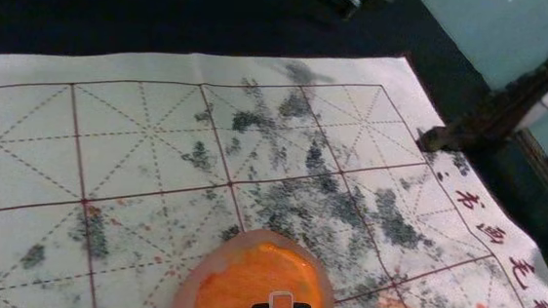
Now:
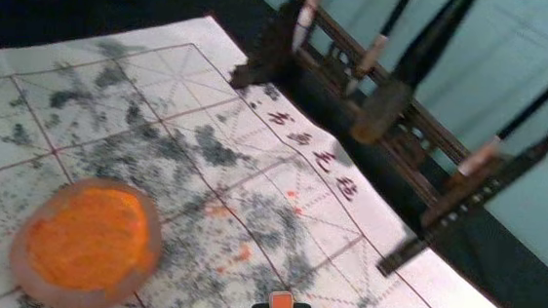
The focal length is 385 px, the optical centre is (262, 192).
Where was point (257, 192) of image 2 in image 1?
[442, 294]
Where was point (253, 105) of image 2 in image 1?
[439, 176]
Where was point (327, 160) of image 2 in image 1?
[524, 271]
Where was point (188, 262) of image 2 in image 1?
out of view
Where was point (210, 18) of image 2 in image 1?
[403, 59]
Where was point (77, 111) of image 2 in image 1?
[258, 140]
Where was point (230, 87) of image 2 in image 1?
[417, 147]
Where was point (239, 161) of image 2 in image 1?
[420, 244]
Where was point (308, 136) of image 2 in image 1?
[501, 233]
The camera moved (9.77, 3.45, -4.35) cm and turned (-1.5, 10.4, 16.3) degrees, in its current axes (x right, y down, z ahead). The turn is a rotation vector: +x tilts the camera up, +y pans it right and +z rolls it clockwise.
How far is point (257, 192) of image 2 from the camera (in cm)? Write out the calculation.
Same point in image 1: (442, 294)
Lens distortion: small
With the camera's turn undone = (442, 294) rotated by (1.5, -10.4, -16.3) degrees = (381, 236)
Shift in x = 381 - 257 = 124 px
Pixels from centre = 381 - 262 = 119 px
Depth = (focal length × move right - pixels from centre × move ahead) / shift = (385 × 9.77 - 119 × (-4.35)) / 124 = (3761.45 - (-517.65)) / 124 = 4279.1 / 124 = 34.5 cm
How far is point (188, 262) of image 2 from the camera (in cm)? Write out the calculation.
Same point in image 1: out of view, so can't triangulate
Depth by eye ≈ 29.3 cm
